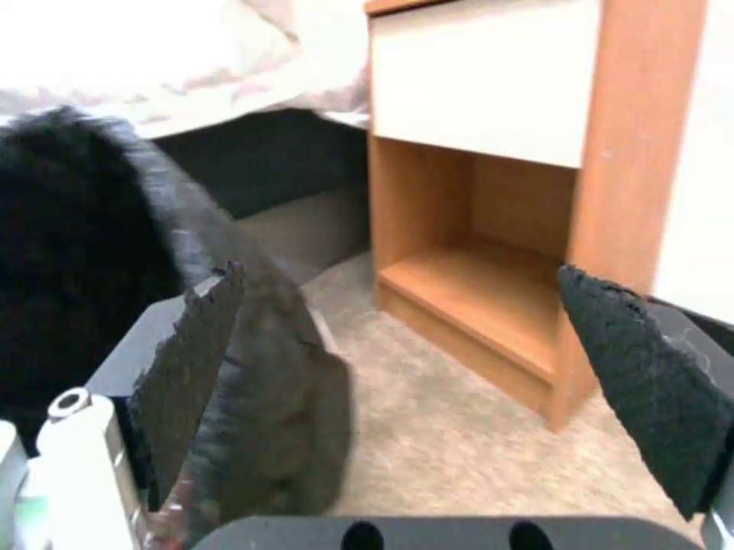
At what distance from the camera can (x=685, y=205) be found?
614mm

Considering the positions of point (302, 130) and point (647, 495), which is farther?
point (302, 130)

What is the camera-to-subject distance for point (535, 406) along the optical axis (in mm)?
556

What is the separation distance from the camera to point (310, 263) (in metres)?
0.90

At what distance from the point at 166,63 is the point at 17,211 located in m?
0.30

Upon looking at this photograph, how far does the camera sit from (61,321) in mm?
304

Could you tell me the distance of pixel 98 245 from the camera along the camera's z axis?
0.29 metres

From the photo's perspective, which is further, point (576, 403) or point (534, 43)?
point (576, 403)

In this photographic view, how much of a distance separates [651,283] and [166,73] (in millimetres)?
828

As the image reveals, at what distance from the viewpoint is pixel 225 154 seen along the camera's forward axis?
618 millimetres

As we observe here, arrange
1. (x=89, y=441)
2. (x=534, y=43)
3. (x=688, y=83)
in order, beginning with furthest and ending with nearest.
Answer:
(x=688, y=83)
(x=534, y=43)
(x=89, y=441)

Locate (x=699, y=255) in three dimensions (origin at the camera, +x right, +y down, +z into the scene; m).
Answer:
(0.550, -0.025, 0.616)

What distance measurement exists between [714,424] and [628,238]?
55.9 cm

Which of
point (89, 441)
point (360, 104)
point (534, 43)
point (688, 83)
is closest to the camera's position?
point (89, 441)

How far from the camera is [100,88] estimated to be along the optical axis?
464 millimetres

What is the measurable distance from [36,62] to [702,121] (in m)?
0.90

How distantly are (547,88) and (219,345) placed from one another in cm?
44.2

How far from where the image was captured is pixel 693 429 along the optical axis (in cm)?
7.5

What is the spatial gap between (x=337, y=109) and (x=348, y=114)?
0.100ft

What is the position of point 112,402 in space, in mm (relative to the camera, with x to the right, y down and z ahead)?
(-47, 18, 68)

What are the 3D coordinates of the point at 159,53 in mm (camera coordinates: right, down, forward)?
(-273, -219, 485)

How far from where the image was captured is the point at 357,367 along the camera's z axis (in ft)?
2.16

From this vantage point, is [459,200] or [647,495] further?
[459,200]
